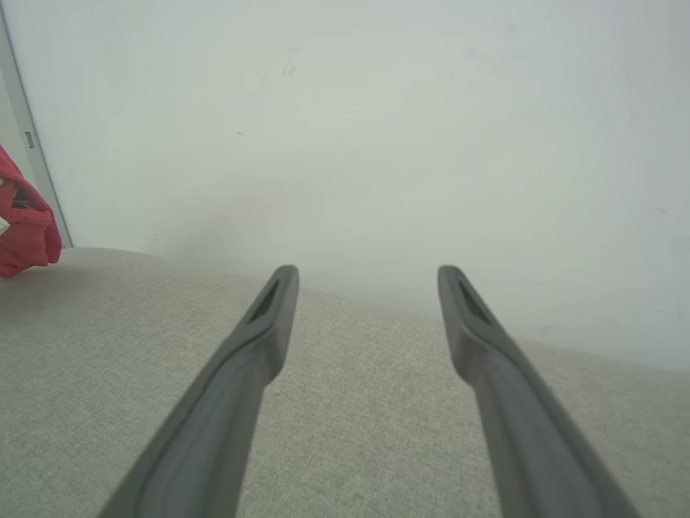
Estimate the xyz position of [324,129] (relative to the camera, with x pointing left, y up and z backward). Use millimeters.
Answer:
(31, 195, -529)

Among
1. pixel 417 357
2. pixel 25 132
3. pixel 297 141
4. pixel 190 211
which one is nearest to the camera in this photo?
pixel 417 357

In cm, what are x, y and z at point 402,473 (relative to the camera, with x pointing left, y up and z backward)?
(-3.2, -12.0, -19.4)

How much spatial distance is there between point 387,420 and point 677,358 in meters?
0.46

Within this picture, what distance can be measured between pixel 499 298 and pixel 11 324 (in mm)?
572

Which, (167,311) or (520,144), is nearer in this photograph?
(167,311)

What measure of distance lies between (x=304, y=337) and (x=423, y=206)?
11.08 inches

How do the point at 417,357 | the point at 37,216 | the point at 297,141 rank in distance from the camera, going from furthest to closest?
1. the point at 297,141
2. the point at 37,216
3. the point at 417,357

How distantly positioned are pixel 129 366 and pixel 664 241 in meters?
0.57

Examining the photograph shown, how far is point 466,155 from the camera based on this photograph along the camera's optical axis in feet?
1.49

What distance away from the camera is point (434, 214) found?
501 millimetres

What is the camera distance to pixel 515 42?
38.7 cm

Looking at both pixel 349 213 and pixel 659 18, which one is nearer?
pixel 659 18

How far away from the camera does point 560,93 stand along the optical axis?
0.39 m

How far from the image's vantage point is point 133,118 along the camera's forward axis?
0.69 metres

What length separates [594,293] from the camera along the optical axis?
44.5 centimetres

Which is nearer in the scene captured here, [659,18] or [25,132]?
[659,18]

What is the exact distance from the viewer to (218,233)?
70.6 cm

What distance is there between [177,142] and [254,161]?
17.5 centimetres

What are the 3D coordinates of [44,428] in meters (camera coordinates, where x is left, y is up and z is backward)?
(0.193, -0.109, -0.228)

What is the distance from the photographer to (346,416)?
0.23 meters

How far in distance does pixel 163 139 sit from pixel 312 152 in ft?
1.07

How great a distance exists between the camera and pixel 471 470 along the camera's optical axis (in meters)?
0.19
